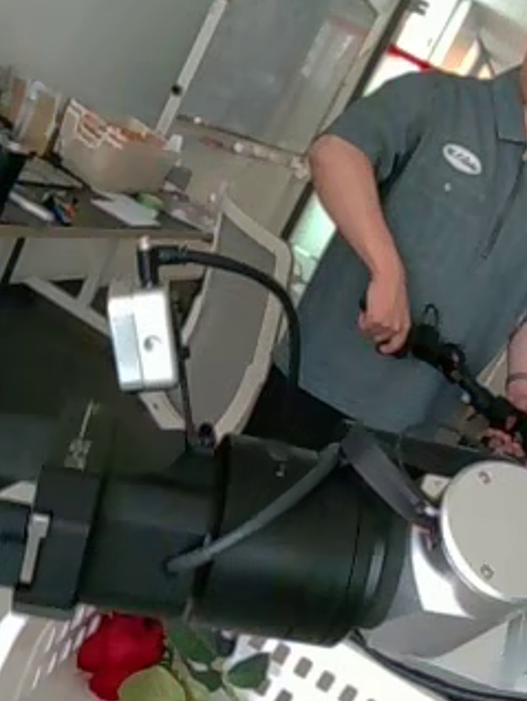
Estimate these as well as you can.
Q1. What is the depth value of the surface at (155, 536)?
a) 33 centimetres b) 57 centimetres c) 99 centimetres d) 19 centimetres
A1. a) 33 centimetres

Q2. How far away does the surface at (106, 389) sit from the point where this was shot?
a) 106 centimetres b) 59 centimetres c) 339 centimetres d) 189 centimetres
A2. c) 339 centimetres

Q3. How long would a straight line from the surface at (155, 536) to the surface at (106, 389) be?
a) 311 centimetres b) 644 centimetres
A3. a) 311 centimetres

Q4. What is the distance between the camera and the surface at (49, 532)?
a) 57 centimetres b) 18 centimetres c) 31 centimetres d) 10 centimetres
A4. c) 31 centimetres

